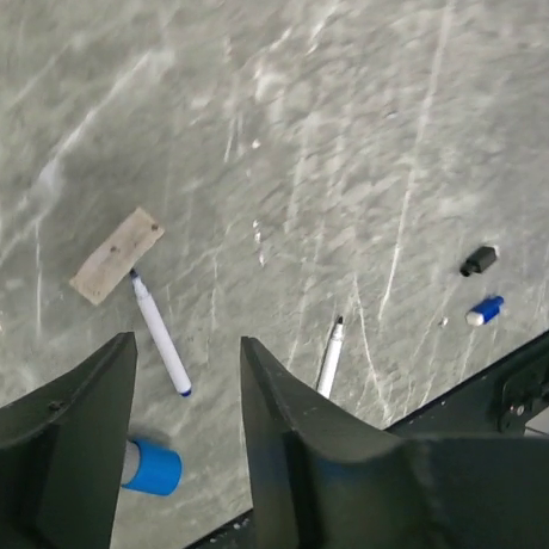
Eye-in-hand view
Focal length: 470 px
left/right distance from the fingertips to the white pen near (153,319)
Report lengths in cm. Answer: Left by 2.5 centimeters.
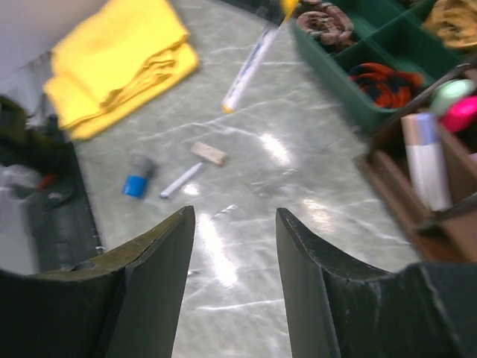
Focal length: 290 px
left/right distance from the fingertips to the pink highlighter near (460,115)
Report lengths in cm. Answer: Right by 20.1 centimeters.
